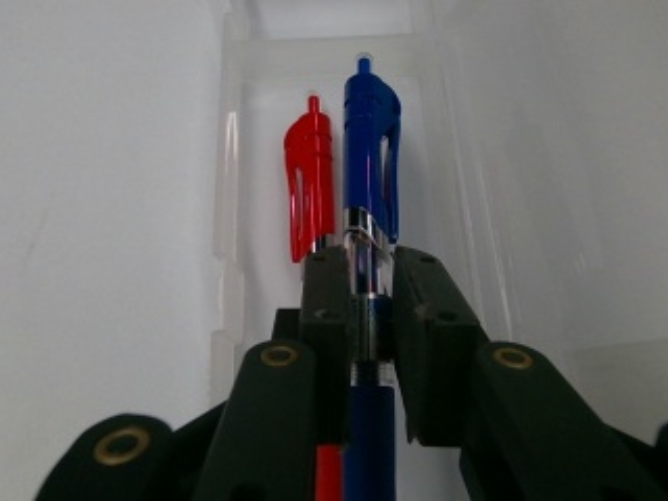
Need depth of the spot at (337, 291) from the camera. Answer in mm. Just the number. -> 84
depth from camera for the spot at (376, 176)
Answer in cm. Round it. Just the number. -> 12
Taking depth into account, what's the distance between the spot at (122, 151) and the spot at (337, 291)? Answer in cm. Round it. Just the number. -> 12
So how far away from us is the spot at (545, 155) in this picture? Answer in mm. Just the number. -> 161
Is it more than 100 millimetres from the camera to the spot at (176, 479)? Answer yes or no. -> no
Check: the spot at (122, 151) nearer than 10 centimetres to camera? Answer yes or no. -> no
